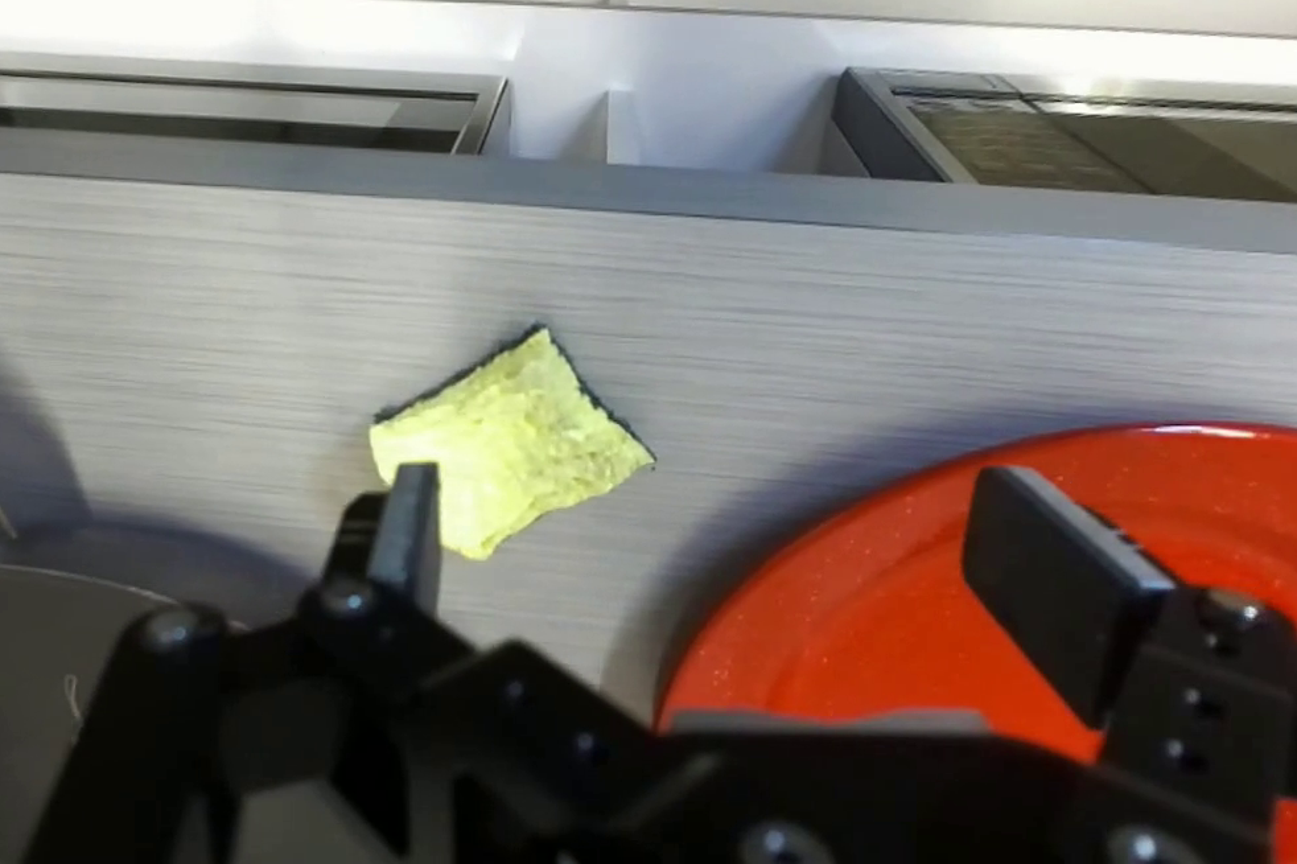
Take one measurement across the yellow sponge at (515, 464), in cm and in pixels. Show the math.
Real size ≈ 4.7 cm
Endpoints: (463, 373), (544, 515)
Size in the image = √((544 - 463)² + (515 - 373)²) = 163 px
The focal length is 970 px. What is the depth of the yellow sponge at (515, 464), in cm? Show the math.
Distance from the camera = focal length × real size / size in the image = 970 × 4.7 / 163 = 28.0 cm
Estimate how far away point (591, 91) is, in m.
0.653
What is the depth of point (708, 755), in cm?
9.1
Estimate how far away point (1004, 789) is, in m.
0.090
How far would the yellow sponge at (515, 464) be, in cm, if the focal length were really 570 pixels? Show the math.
Distance from the camera = focal length × real size / size in the image = 570 × 4.7 / 163 = 16.4 cm
